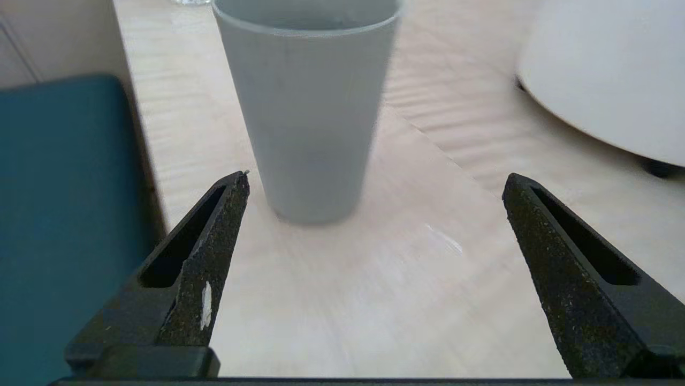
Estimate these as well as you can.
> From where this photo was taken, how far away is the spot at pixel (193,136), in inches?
Roughly 10.7 in from the viewpoint.
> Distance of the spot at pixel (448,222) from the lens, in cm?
Around 21.5 cm.
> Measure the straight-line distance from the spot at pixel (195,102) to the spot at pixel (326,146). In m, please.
Around 0.196 m.
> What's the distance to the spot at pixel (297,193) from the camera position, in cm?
About 19.4 cm from the camera.
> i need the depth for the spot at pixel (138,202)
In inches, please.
It's about 24.3 in away.
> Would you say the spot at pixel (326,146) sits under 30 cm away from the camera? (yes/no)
Yes.
